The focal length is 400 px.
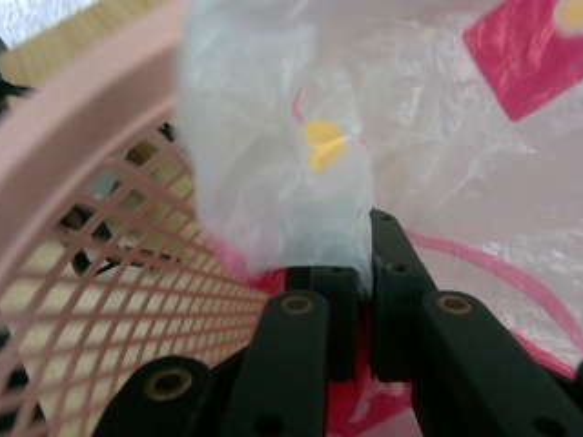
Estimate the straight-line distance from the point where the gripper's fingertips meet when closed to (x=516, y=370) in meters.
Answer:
0.062

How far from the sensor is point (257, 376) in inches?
2.16

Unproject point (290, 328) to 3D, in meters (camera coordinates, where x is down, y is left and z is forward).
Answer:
(0.018, 0.000, 0.065)

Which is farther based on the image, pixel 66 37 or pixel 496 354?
pixel 66 37

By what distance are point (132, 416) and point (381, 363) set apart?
48mm

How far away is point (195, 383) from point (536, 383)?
0.153 ft

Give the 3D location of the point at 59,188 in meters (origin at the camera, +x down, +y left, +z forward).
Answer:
(-0.008, 0.060, 0.107)

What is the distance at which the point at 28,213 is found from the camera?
10.4 cm

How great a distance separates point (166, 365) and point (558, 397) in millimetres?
54

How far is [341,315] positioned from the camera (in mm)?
80

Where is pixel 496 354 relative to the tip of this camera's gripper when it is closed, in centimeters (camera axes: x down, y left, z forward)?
(1.4, -1.5, -5.5)

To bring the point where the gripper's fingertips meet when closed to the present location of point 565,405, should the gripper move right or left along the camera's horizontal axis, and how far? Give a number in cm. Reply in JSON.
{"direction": "right", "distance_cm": 1.9}

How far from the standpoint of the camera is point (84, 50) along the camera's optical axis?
0.401 m

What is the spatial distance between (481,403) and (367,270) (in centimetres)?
3.9

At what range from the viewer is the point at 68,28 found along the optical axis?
40.8 centimetres

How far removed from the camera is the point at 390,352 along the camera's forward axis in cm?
7.8

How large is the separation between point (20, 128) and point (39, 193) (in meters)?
0.016

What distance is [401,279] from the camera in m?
0.077

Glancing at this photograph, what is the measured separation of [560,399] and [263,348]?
4.0cm

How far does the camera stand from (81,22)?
1.338 feet

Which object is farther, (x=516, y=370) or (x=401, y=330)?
(x=401, y=330)

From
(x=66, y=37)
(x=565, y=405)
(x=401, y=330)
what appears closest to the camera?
(x=565, y=405)

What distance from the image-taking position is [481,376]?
0.173ft

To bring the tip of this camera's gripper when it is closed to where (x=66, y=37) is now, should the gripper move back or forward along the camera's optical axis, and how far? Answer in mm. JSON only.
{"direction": "forward", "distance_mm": 294}

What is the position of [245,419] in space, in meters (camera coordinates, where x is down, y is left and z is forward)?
(0.024, 0.005, 0.048)

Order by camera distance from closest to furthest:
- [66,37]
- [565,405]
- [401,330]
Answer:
[565,405], [401,330], [66,37]
